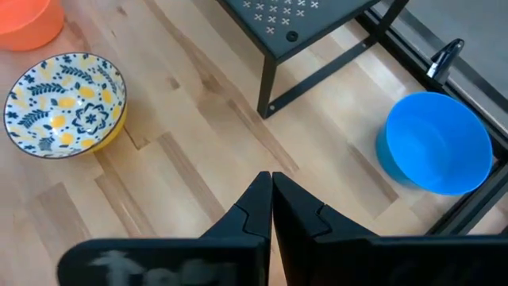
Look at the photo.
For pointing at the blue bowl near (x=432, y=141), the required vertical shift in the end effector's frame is down.
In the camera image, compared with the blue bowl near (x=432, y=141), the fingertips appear lower.
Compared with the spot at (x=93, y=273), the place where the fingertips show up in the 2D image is higher.
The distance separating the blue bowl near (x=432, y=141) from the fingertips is 31.4 cm.
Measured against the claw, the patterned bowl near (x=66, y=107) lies left.
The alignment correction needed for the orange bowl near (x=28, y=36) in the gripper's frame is 28.9 cm to the left and 6.7 cm up.
